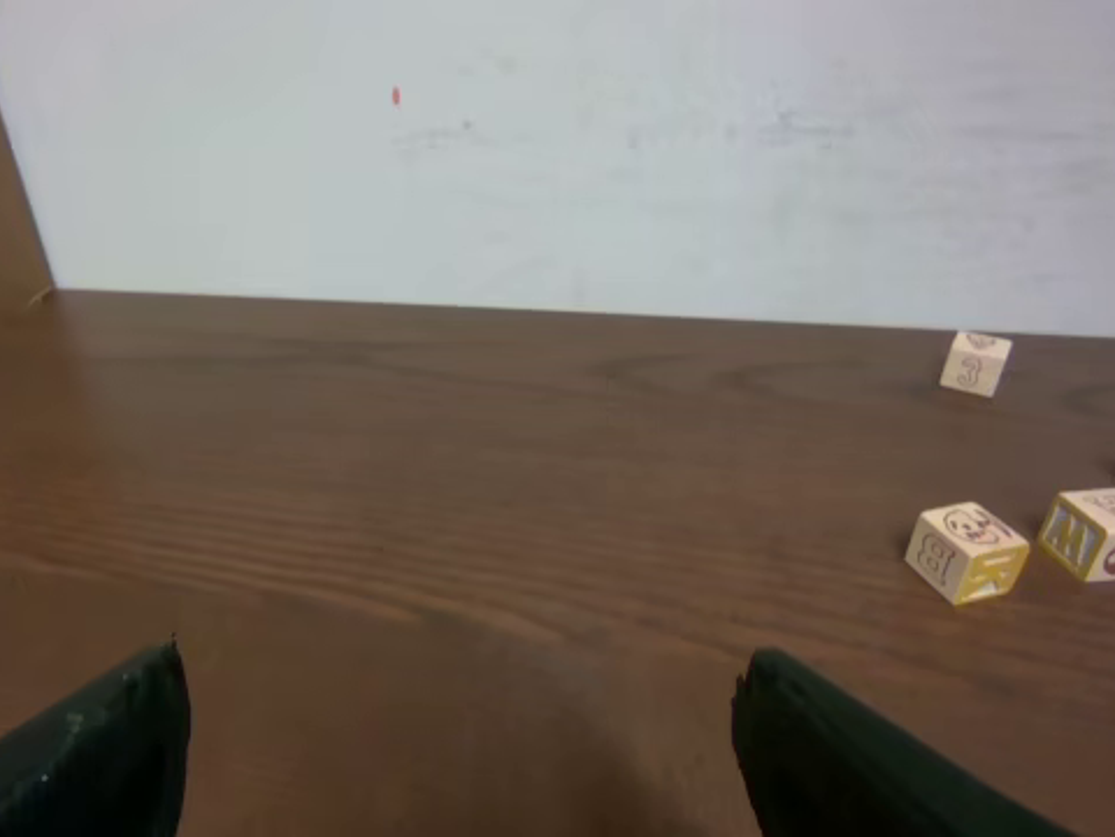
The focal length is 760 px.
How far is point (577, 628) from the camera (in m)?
0.32
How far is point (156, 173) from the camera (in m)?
0.64
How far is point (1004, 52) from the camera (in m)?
0.47
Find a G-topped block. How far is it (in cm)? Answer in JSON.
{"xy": [965, 554], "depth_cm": 31.2}
